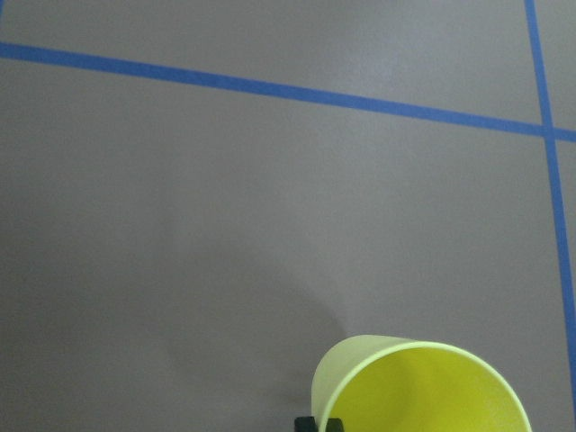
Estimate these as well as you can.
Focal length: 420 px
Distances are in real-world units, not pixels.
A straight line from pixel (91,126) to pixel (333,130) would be 15.2cm long.
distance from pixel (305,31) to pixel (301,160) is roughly 9.6cm
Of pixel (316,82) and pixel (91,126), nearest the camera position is pixel (91,126).
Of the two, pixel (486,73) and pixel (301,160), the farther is pixel (486,73).
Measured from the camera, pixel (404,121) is 29.9cm away.
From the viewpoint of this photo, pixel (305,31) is 29.4cm away.
